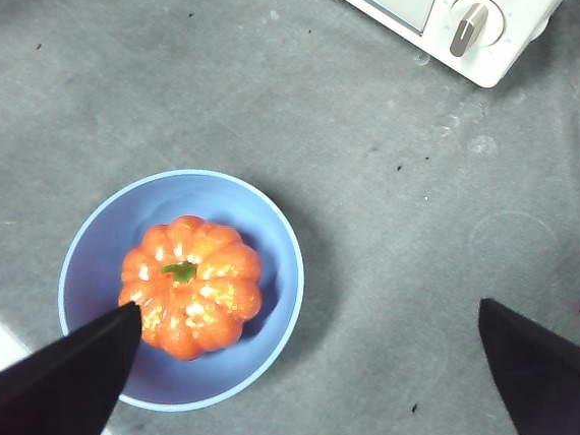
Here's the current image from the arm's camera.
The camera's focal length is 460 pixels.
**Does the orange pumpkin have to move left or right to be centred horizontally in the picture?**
right

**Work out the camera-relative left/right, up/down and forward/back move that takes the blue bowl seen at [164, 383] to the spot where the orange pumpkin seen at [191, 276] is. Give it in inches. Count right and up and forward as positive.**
(0.6, 2.4, -0.2)

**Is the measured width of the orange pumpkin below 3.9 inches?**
Yes

